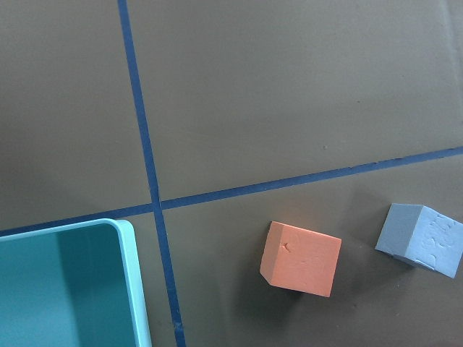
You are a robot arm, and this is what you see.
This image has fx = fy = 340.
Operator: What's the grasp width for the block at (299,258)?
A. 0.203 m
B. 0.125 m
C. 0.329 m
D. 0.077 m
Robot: D
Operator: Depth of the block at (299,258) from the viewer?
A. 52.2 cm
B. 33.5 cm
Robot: B
